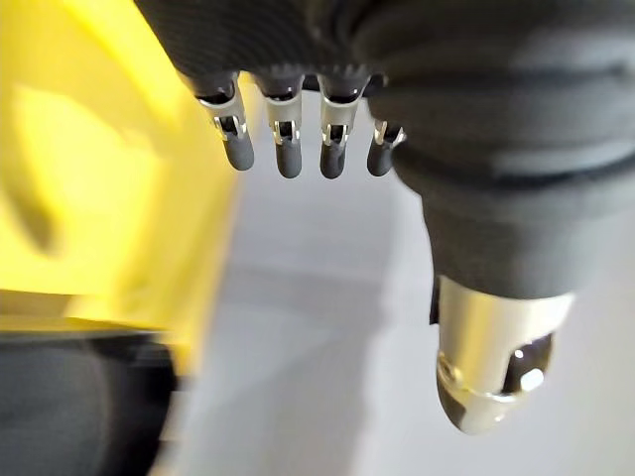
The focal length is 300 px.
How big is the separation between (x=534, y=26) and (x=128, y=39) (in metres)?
0.187

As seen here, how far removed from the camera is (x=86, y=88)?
135 mm

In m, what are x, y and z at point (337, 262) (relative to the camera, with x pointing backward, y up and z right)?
(-0.639, -0.035, 0.026)

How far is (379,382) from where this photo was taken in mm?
625

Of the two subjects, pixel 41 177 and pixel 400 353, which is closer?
pixel 41 177

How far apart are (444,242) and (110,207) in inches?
6.59

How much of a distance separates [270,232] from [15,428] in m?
0.495

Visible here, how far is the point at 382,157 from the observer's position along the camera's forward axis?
0.180 metres

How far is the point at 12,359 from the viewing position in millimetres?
133

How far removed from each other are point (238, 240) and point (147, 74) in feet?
1.492

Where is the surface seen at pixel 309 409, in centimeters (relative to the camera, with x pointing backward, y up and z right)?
(-59.4, -32.5, -3.3)

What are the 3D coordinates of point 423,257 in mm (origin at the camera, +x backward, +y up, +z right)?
(-674, -26, 220)

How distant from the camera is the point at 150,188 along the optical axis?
7.32 inches

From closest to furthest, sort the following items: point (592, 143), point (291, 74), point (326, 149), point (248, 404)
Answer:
point (592, 143)
point (291, 74)
point (326, 149)
point (248, 404)

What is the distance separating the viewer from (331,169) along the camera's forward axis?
7.78 inches

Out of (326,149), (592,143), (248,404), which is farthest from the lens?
(248,404)

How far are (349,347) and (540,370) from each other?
55.0 cm

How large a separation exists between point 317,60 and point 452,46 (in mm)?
30

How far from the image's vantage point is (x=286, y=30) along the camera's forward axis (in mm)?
59

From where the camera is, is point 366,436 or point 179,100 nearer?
point 179,100

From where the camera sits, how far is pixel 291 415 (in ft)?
1.925

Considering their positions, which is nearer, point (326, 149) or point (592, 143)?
point (592, 143)

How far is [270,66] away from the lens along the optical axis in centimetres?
6.9
